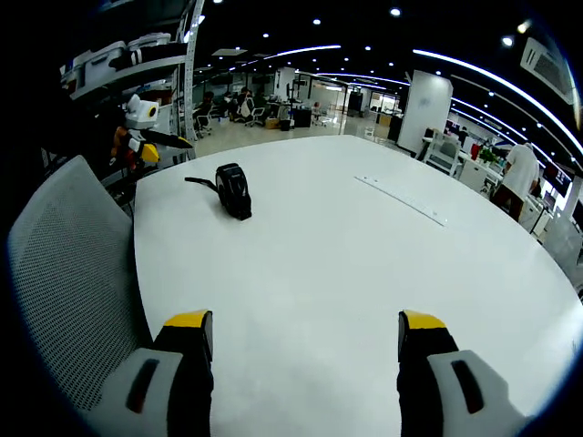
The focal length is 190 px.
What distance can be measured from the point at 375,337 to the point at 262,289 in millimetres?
157

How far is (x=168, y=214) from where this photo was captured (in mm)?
346

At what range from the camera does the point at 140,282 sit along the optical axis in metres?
0.21

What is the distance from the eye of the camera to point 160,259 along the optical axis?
0.25m

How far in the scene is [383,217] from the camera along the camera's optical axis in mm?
399

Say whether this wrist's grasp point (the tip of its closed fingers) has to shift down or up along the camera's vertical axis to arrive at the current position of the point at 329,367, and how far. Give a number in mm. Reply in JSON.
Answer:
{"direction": "down", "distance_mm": 92}

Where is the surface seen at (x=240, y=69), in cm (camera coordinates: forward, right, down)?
(481.4, -194.2, -521.8)

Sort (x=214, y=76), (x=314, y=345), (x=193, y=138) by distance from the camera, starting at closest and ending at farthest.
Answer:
(x=314, y=345), (x=193, y=138), (x=214, y=76)

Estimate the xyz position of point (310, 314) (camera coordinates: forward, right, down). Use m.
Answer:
(0.216, 0.014, 0.110)

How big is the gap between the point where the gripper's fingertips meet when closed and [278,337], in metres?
0.10

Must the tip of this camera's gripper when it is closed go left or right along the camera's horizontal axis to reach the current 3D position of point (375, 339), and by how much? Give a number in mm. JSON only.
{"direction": "right", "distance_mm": 89}

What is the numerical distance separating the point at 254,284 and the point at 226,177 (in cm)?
19.8

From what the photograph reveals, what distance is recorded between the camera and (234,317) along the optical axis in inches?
7.98

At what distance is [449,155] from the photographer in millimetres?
1892

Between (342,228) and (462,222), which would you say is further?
(462,222)

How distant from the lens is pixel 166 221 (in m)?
0.33

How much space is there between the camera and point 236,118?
4.80 meters

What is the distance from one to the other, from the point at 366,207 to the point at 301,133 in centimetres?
419.0

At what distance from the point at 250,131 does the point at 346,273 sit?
4570 millimetres

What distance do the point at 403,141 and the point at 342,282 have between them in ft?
17.65

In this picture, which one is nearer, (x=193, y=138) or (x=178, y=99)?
(x=193, y=138)

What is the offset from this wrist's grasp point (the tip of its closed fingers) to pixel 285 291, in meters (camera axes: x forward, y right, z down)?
(0.115, -0.020, 0.027)

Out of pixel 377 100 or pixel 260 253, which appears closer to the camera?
pixel 260 253

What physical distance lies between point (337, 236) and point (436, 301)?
208 mm

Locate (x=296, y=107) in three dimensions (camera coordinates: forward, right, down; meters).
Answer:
(4.327, -0.044, -2.955)

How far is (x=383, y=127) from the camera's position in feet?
16.28

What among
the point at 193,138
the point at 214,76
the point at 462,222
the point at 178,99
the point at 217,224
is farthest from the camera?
the point at 214,76
